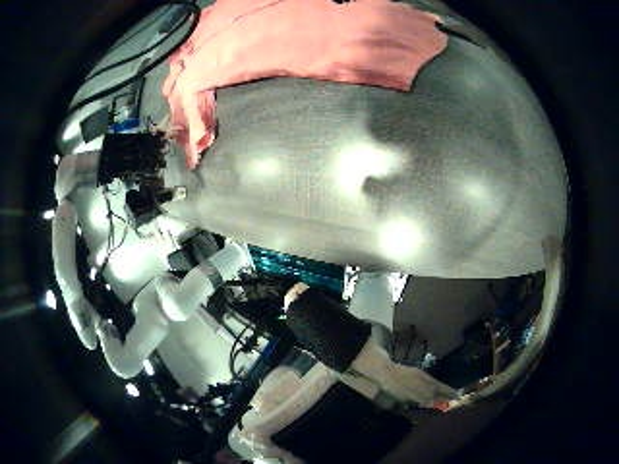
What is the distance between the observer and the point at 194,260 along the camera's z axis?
140.1 centimetres

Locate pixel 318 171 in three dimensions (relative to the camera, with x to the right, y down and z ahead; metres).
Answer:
(0.018, -0.072, 0.176)

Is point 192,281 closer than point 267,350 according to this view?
Yes

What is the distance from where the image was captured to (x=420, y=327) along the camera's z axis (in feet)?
3.724

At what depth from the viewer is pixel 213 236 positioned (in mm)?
1831

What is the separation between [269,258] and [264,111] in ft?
1.328

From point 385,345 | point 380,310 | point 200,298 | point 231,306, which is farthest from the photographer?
point 231,306

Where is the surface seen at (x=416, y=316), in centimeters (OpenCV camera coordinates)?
(115.9, 90.3, 110.1)

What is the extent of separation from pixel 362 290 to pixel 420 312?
1490mm

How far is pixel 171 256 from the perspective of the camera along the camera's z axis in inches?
46.04

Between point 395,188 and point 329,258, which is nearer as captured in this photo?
point 395,188

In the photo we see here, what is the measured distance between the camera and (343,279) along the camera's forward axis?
1.179ft

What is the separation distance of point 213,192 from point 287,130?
0.230 m

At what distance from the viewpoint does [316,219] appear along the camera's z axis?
0.210m

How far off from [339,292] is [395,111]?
0.410 m

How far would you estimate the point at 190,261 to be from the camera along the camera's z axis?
1348 mm

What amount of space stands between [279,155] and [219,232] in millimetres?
286

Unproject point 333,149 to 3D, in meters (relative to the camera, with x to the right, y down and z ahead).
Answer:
(0.035, -0.092, 0.156)

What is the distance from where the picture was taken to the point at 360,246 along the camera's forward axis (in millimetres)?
197

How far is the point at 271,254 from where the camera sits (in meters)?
0.448

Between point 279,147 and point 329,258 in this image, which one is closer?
point 279,147

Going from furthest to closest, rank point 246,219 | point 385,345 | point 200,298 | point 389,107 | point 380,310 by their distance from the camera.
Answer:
point 200,298, point 246,219, point 380,310, point 385,345, point 389,107

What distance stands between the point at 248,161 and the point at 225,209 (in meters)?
0.139
